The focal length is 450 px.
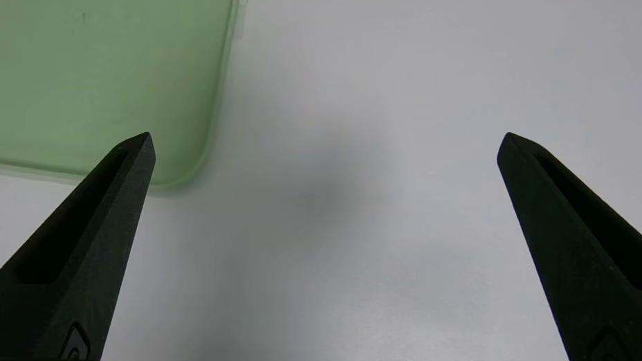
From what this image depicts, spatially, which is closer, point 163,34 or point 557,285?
point 557,285

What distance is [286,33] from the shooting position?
296mm

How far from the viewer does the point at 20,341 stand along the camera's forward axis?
6.1cm

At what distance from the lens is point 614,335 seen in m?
0.074

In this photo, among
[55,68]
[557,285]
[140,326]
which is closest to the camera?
[557,285]

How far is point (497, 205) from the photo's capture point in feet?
0.912

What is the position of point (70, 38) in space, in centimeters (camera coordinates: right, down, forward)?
(-17.3, -9.8, 29.2)

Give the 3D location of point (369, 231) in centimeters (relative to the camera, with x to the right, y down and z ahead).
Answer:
(2.8, 3.0, 27.4)

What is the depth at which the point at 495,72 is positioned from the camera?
29.3 cm

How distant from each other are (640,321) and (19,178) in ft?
1.052

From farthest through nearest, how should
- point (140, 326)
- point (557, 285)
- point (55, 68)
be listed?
point (55, 68) → point (140, 326) → point (557, 285)

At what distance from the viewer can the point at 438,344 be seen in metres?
0.264

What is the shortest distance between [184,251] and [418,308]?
144 mm

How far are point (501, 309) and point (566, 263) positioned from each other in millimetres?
198

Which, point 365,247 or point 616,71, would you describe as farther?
point 616,71

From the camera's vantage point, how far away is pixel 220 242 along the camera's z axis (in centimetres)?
27.2

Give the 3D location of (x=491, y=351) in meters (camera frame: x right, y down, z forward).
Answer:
(0.095, 0.097, 0.263)

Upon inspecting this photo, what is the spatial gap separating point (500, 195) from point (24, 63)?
323mm

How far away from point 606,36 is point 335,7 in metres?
0.174

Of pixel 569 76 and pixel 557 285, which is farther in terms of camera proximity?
pixel 569 76

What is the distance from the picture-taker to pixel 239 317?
26.5cm

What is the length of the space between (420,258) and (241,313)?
0.111 meters

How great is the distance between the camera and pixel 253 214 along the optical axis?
0.276m
